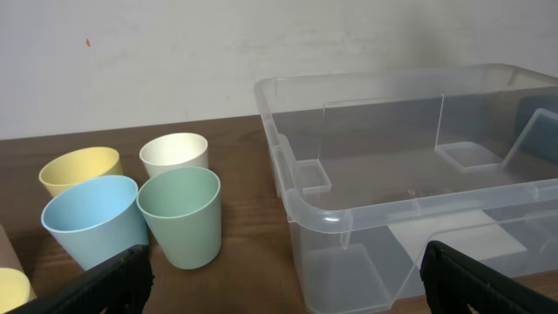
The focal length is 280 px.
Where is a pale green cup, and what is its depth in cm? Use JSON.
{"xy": [179, 195], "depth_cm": 30.8}
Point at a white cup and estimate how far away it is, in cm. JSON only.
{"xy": [177, 151], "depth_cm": 36.5}
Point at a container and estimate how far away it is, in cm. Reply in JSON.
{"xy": [413, 152], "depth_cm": 46.5}
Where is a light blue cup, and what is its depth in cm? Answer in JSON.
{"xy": [90, 218], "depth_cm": 28.6}
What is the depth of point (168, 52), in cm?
52.6
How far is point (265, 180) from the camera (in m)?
0.419
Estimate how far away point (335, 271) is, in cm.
20.6
